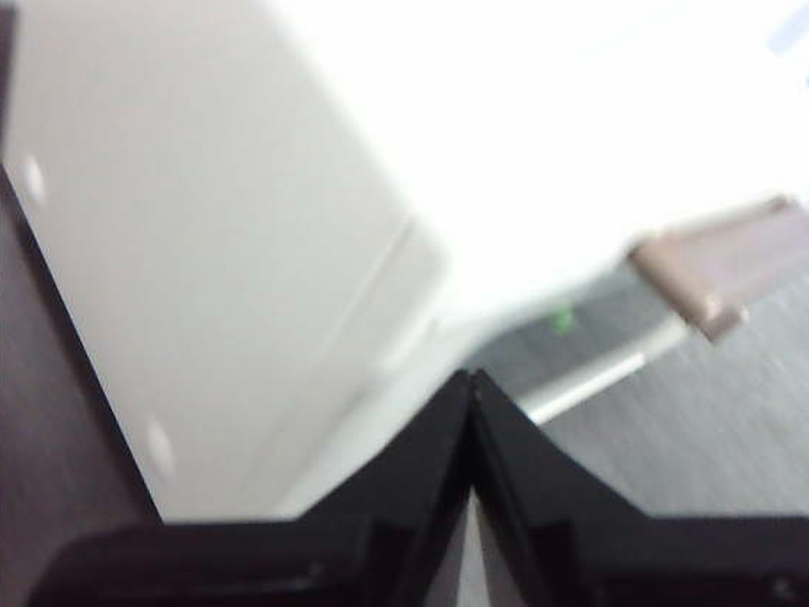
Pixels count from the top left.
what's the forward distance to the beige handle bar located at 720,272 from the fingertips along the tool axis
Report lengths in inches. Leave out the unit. 2.8
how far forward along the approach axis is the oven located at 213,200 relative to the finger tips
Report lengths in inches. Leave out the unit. 2.2
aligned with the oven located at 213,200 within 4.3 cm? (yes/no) no
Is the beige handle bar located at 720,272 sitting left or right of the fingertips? right
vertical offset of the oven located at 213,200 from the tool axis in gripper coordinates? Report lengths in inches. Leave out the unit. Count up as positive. 1.0
